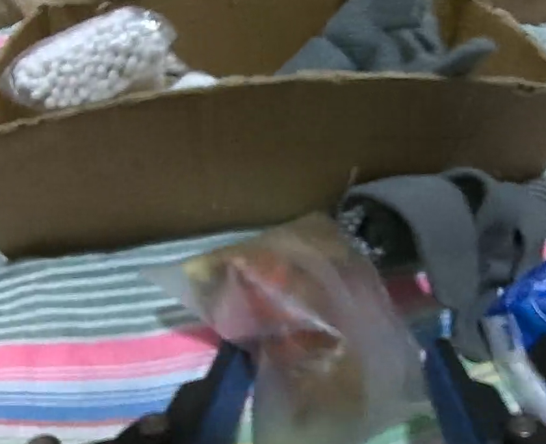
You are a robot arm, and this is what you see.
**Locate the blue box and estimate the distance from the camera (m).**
I'd need a view that shows the blue box, and this one doesn't.

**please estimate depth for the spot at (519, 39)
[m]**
0.168 metres or so.

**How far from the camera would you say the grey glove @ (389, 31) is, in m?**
About 0.155 metres from the camera.

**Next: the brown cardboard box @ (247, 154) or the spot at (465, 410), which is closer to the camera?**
The spot at (465, 410) is in front.

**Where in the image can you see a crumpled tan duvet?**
I can't answer that: there isn't a crumpled tan duvet in the photo.

